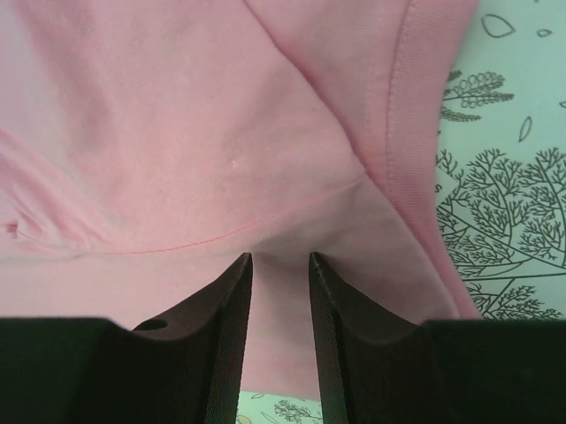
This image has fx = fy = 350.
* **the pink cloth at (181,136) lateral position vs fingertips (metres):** 0.042 to the left
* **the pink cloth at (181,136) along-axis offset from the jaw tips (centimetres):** 4.0
